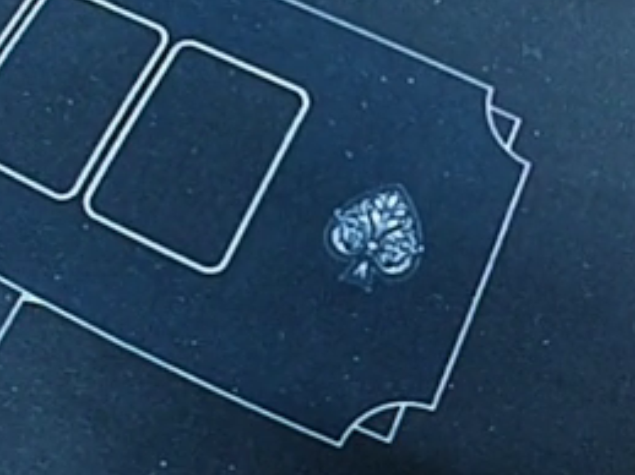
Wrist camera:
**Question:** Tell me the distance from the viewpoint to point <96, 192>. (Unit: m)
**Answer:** 0.171 m from the camera.

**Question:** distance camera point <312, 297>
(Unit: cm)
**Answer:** Roughly 16.8 cm.

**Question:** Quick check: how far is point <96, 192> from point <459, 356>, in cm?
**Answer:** Estimated: 8.2 cm.

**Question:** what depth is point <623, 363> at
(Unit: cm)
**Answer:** About 16.7 cm from the camera.

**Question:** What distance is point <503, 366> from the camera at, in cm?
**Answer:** It's roughly 16.6 cm from the lens.

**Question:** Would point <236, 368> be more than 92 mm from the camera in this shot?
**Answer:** yes

